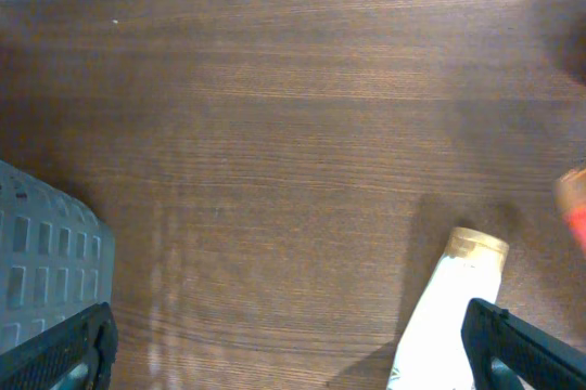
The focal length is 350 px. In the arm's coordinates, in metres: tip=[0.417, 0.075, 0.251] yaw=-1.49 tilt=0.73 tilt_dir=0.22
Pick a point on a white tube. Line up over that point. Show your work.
White tube: pixel (432, 363)
Going straight down, the gripper lands at: (323, 299)
Gap right in the image ≈ 0.092 m
Gap up in the image ≈ -0.052 m
Image right, in the arm's axes = (cos(yaw), sin(yaw)) = (cos(-1.49), sin(-1.49)) = (0.081, -0.997)
Image up, in the arm's axes = (-sin(yaw), cos(yaw)) = (0.997, 0.081)
Move = gap right × image right + gap up × image up = 0.092 × (0.081, -0.997) + (-0.052) × (0.997, 0.081) = (-0.044, -0.096) m
Target = tip + move = (0.417, 0.075) + (-0.044, -0.096) = (0.373, -0.021) m
Length of the move = √((-0.044)² + (-0.096)²) = 0.106 m
Lined up already (within 0.02 m)? 0.106 ≥ 0.02, so no
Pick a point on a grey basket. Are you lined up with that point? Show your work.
Grey basket: pixel (28, 244)
Going straight down, the gripper lands at: (323, 299)
Gap right in the image ≈ -0.201 m
Gap up in the image ≈ 0.038 m
Image right, in the arm's axes = (cos(yaw), sin(yaw)) = (cos(-1.49), sin(-1.49)) = (0.081, -0.997)
Image up, in the arm's axes = (-sin(yaw), cos(yaw)) = (0.997, 0.081)
Move = gap right × image right + gap up × image up = -0.201 × (0.081, -0.997) + 0.038 × (0.997, 0.081) = (0.022, 0.203) m
Target = tip + move = (0.417, 0.075) + (0.022, 0.203) = (0.439, 0.278) m
Length of the move = √(0.022² + 0.203²) = 0.204 m
Lined up (within 0.02 m)? 0.204 ≥ 0.02, so no
